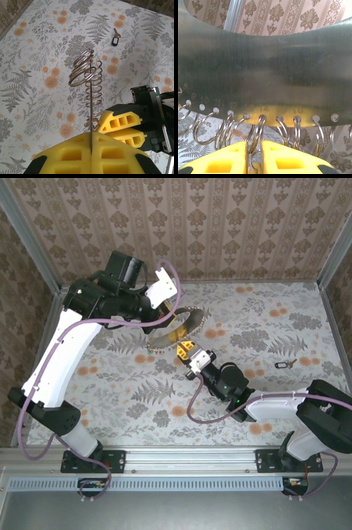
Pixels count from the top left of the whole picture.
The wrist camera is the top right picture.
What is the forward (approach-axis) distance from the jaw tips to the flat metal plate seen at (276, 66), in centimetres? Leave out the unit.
1.3

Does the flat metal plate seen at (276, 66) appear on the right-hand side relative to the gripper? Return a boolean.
true

